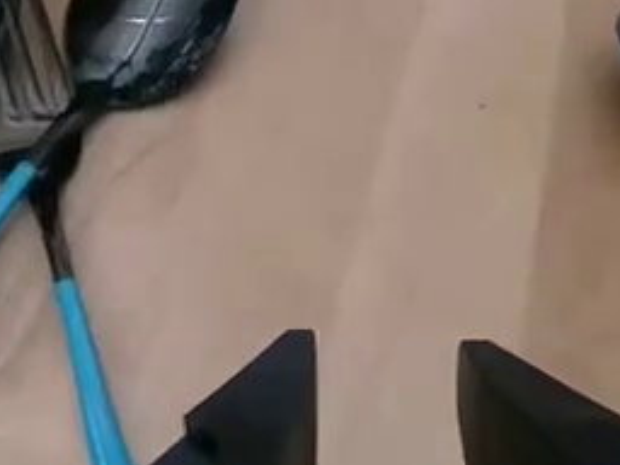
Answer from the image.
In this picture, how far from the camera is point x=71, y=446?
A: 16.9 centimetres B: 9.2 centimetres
A: 16.9 centimetres
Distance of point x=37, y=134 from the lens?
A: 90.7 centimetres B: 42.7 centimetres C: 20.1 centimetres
C: 20.1 centimetres
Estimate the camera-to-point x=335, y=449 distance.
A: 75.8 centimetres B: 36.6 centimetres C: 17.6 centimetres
C: 17.6 centimetres
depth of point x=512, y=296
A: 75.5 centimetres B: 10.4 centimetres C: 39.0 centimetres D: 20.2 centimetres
D: 20.2 centimetres
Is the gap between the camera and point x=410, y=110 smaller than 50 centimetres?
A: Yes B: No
A: Yes
